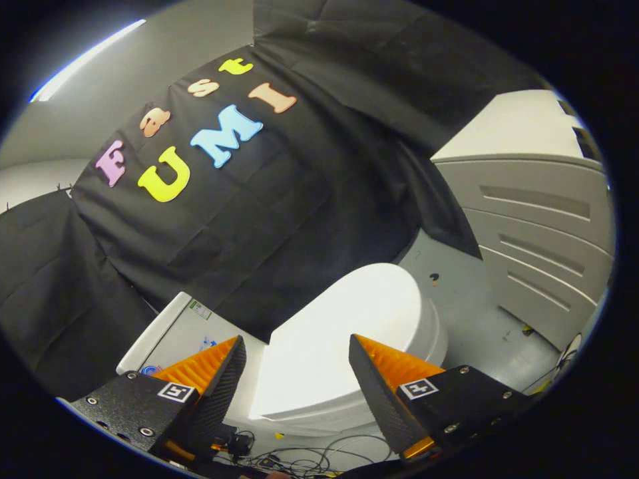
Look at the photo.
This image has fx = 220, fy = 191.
The camera's distance to the white cistern @ 171,329 comes out to 14 in.
The distance between the lens and the grey floor @ 467,299 is 24 in.
Of the spot at pixel 469,350 and the spot at pixel 458,262, the one farther from the camera is the spot at pixel 458,262.
The spot at pixel 304,196 is at a depth of 42 in.
From the lens, the spot at pixel 174,340 is about 14 in away.
Measured from the camera, the spot at pixel 168,275 is 38 in away.
Between the white cistern @ 171,329 and the grey floor @ 467,299, the distance is 35 in.
Looking through the camera, the spot at pixel 233,287 is about 41 in away.
